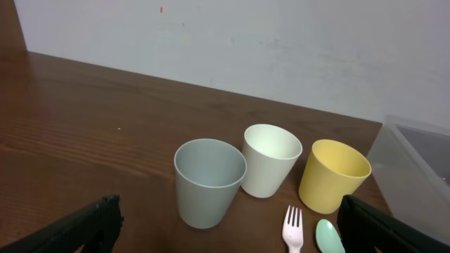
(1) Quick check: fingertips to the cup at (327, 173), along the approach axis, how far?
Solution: 15.4 cm
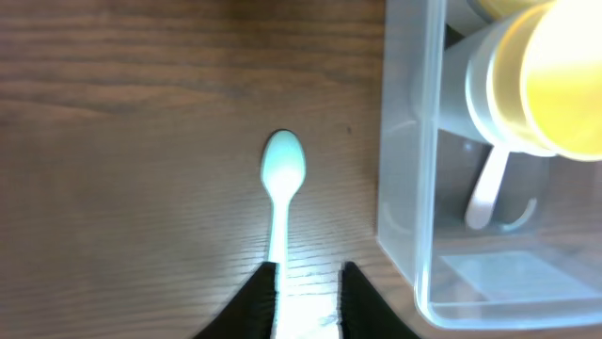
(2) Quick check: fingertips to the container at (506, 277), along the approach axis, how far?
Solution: 10.5 cm
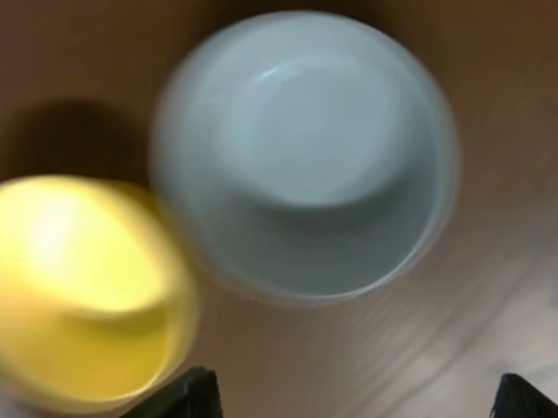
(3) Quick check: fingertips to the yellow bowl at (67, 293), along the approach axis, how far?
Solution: 16.1 cm
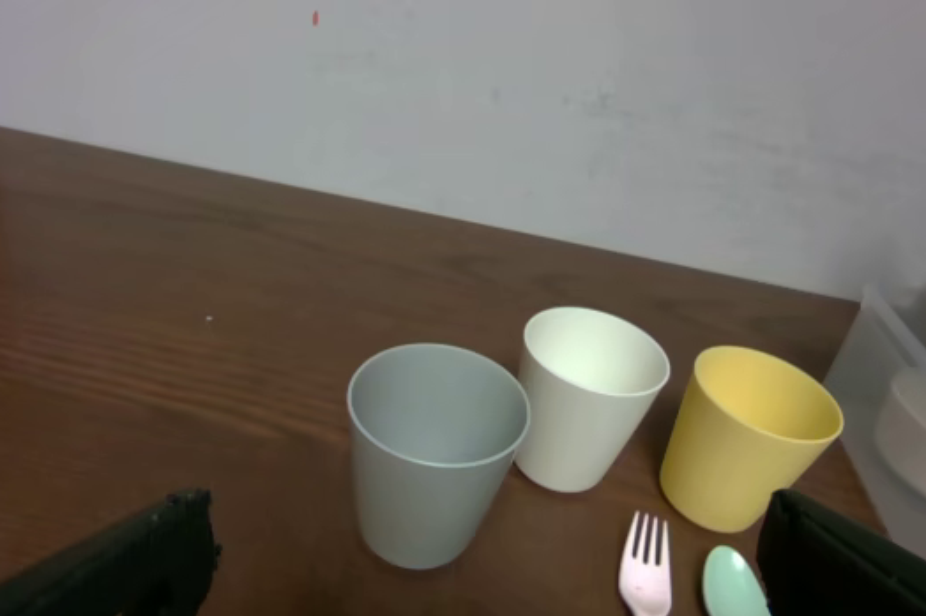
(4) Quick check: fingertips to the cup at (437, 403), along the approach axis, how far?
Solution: 16.9 cm
